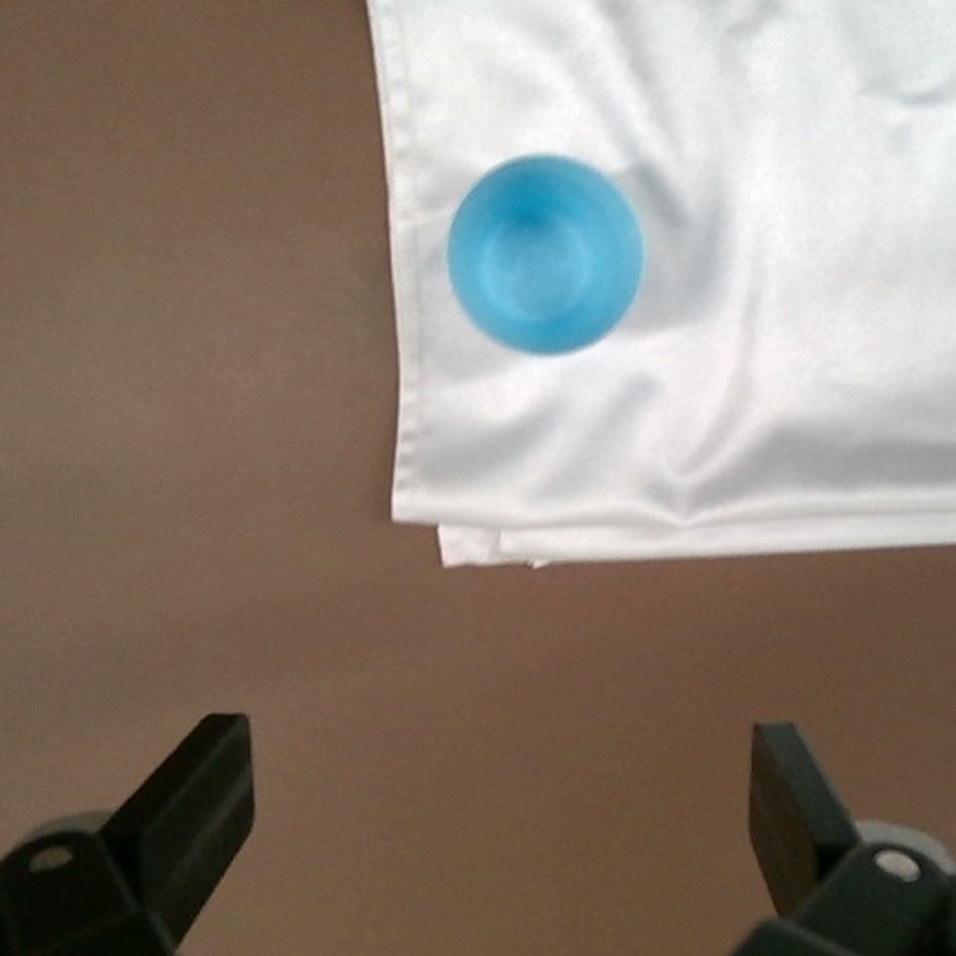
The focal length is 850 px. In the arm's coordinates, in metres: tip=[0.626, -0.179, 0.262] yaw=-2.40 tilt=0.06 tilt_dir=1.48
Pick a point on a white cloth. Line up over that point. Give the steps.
White cloth: pixel (928, 143)
Where the gripper would land: (556, 502)
Error right in the image: about 0.174 m
Error up in the image: about 0.165 m
Image right, in the arm's axes = (cos(yaw), sin(yaw)) = (cos(-2.40), sin(-2.40)) = (-0.737, -0.675)
Image up, in the arm's axes = (-sin(yaw), cos(yaw)) = (0.675, -0.737)
Move = error right * image right + error up * image up = 0.174 * (-0.737, -0.675) + 0.165 * (0.675, -0.737) = (-0.017, -0.239) m
New position = tip + move = (0.626, -0.179) + (-0.017, -0.239) = (0.609, -0.418) m
Distance to move = sqrt((-0.017)^2 + (-0.239)^2) = 0.240 m
Already lined up (within 0.02 m)? 0.240 >= 0.02, so no
